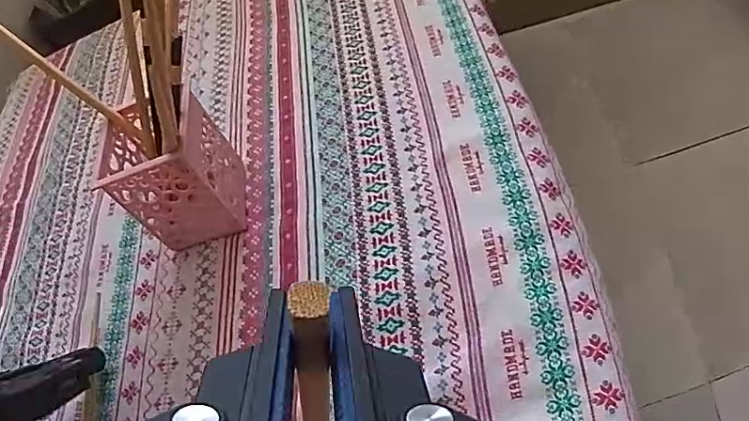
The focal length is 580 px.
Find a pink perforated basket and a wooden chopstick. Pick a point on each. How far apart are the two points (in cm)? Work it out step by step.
Pink perforated basket: at (183, 196), depth ≈ 39.5 cm
Wooden chopstick: at (85, 95), depth ≈ 40.5 cm
Gap across the image ≈ 10.8 cm
Depth gap = 40.5 − 39.5 = 1.0 cm
Distance = √(gap across the image² + depth gap²) = √(10.8² + 1.0²) = 10.8 cm
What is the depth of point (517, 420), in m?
0.273
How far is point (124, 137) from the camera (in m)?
0.418
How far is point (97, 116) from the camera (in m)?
0.606
